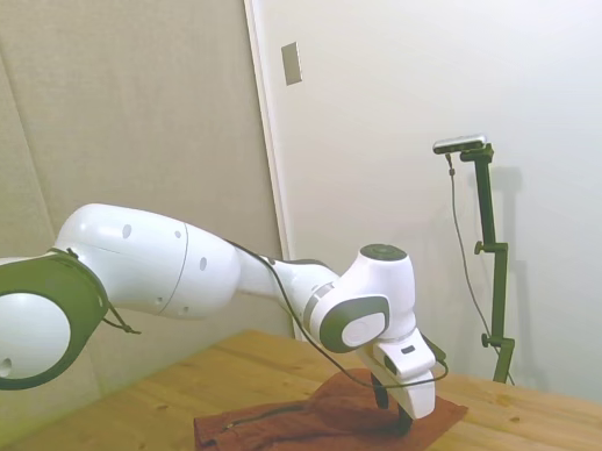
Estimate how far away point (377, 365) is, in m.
0.78
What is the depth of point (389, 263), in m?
0.63
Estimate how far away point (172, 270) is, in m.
0.46
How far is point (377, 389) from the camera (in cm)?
83.2
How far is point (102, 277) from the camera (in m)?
0.43
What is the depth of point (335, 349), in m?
0.63
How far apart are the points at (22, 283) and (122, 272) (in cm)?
9.5
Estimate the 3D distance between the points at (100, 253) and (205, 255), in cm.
10.1
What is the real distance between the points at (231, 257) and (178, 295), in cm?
7.5
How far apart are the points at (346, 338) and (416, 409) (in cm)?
16.8
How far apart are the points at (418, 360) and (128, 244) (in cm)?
43.2
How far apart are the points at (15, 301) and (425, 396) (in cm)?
53.8
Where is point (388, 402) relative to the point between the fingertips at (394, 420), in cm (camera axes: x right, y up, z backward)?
-0.6, 2.5, -2.5
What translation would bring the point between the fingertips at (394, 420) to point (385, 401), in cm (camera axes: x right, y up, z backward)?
-1.4, 2.8, -2.1
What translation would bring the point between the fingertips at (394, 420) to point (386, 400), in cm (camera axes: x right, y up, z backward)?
-1.2, 3.0, -2.0
